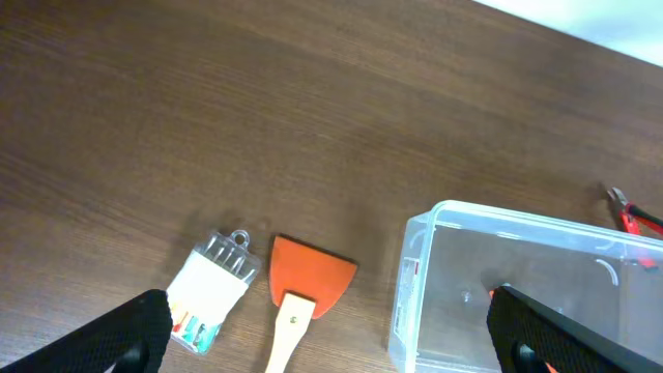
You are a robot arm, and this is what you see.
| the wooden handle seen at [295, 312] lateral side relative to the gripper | left |
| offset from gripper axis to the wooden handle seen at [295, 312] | left 1.5 in / down 8.0 in |
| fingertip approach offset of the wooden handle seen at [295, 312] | 7.5 in |
